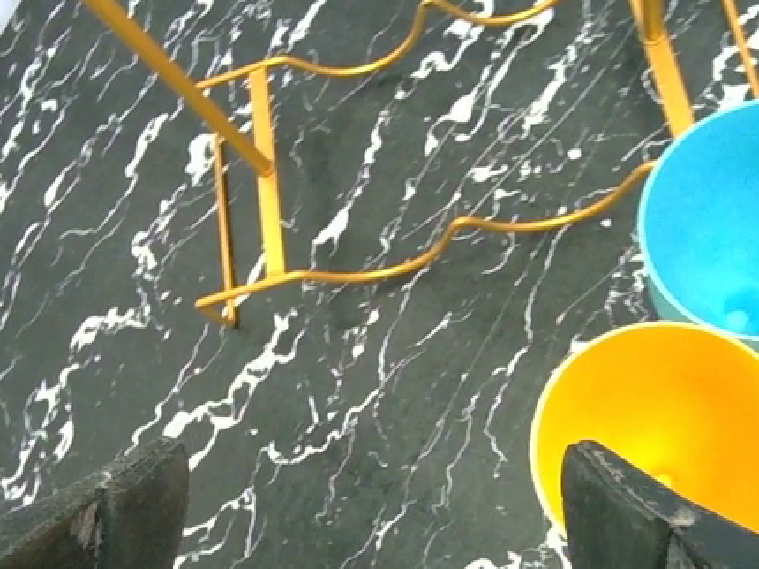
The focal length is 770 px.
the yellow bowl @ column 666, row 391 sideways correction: 10 centimetres to the right
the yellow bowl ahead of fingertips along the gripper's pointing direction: 9 centimetres
